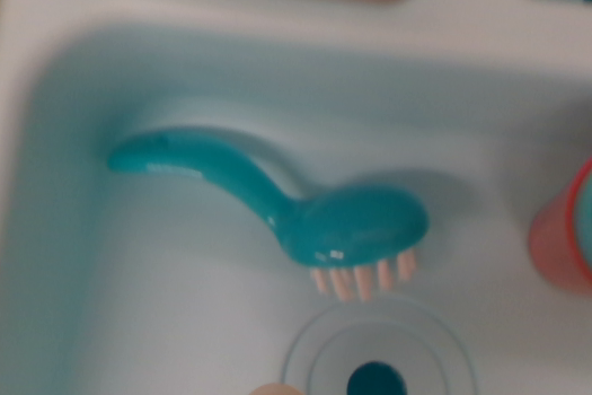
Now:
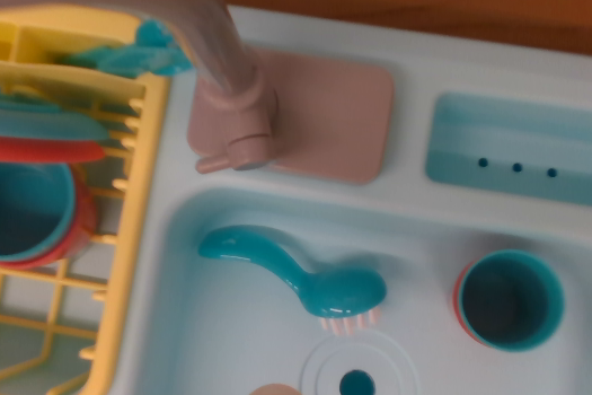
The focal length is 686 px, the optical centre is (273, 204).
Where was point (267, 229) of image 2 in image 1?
[228, 131]
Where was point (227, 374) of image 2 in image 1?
[160, 368]
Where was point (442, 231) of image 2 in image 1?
[535, 109]
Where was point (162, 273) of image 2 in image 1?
[24, 185]
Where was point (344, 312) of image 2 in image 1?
[355, 257]
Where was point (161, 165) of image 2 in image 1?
out of view
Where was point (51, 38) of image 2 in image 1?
out of view
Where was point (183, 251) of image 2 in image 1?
[74, 155]
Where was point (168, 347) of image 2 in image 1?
[52, 322]
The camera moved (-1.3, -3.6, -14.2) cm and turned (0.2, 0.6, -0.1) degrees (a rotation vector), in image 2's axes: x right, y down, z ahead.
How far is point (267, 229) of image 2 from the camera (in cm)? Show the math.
Same point in image 1: (228, 131)
Lens distortion: small
Without the rotation = (228, 131) rotated by (-0.2, -0.6, 0.1) degrees = (221, 133)
Disparity in y = 133 - 229 = -96 px
Pixels from centre = 133 - 204 = -71 px
Depth = (focal length · move down - pixels from centre · move ahead) / disparity = (686 · (-3.6) - (-71) · (-14.2)) / (-96) = (-2469.6 - 1008.2) / (-96) = -3477.8 / (-96) = 36.2 cm
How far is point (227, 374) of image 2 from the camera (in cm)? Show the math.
Same point in image 1: (160, 368)
Lens distortion: small
Without the rotation = (160, 368) rotated by (-0.2, -0.6, 0.1) degrees = (152, 371)
Disparity in x = 152 - 227 = -75 px
Pixels from centre = 152 - 273 = -121 px
Depth = (focal length · move right - pixels from centre · move ahead) / disparity = (686 · (-1.3) - (-121) · (-14.2)) / (-75) = (-891.8 - 1718.2) / (-75) = -2610 / (-75) = 34.8 cm
